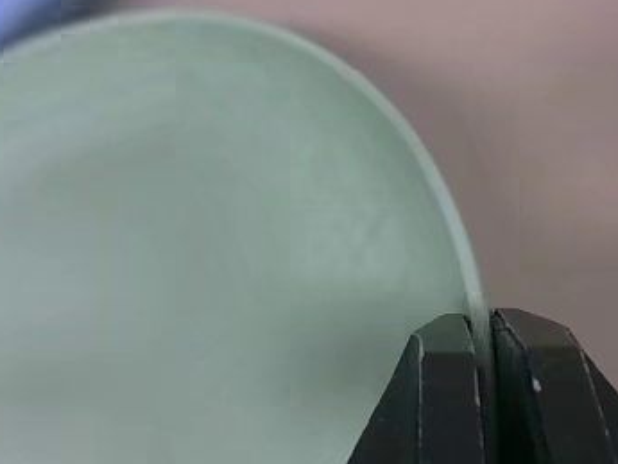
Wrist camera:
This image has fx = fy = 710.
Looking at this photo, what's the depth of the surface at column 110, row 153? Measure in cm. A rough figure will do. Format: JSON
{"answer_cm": 17}
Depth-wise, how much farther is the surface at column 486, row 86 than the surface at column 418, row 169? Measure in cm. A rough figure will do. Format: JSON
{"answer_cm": 3}
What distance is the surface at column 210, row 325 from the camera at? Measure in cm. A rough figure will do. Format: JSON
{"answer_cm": 14}
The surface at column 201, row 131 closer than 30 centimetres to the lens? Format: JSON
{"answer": true}
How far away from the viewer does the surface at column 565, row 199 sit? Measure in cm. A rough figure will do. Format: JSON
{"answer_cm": 13}
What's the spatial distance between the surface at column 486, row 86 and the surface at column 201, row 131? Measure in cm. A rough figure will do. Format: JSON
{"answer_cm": 6}
